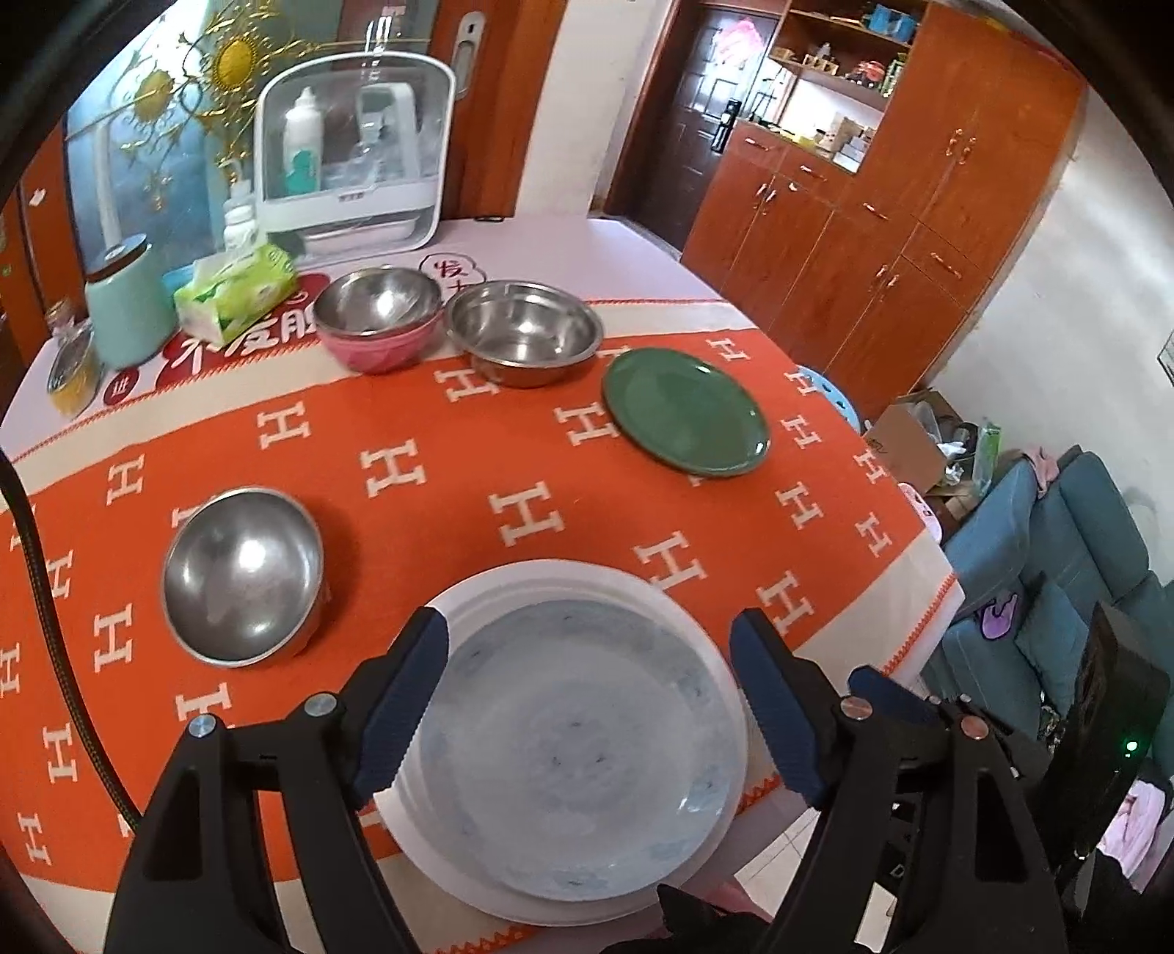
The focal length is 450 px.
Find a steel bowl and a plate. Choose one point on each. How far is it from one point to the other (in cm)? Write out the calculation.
Steel bowl: at (242, 568), depth ~ 21.6 cm
Plate: at (682, 409), depth ~ 43.5 cm
Gap in the image plane ~ 33.4 cm
Depth gap = 43.5 - 21.6 = 21.9 cm
Straight-line distance = sqrt(gap in the image plane**2 + depth gap**2) = sqrt(33.4**2 + 21.9**2) = 39.9 cm
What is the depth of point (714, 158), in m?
2.186
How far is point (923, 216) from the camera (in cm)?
106.6
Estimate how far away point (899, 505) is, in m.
0.461
